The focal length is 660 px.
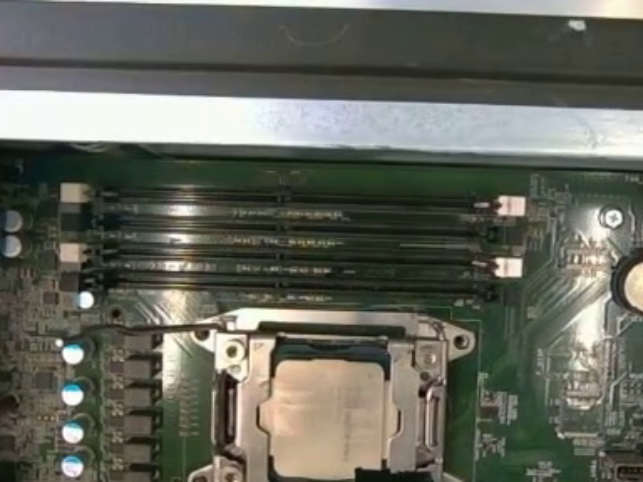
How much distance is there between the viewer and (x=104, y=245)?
240 mm

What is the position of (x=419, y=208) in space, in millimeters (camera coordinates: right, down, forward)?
(36, -12, 238)

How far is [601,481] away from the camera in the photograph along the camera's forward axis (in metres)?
0.241

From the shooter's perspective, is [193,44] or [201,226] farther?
[201,226]

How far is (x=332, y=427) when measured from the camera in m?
0.237

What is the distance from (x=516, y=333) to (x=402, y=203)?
0.064 meters

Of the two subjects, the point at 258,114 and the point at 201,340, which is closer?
the point at 258,114

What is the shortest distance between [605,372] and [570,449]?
32mm

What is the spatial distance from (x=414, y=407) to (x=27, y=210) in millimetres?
159

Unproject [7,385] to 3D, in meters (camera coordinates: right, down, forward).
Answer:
(-0.118, 0.054, 0.253)

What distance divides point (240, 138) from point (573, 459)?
20.7 cm

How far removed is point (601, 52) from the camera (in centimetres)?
8.7

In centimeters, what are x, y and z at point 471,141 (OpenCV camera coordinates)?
(2.0, -1.4, 9.0)

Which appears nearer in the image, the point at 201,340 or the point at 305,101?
the point at 305,101

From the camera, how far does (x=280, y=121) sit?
0.298 ft

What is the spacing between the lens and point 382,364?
237 millimetres

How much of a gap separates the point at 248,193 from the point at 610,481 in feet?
0.565

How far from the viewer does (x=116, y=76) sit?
92 millimetres

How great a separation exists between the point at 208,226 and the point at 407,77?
0.164 m

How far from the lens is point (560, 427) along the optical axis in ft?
0.791

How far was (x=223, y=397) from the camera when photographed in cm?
24.4
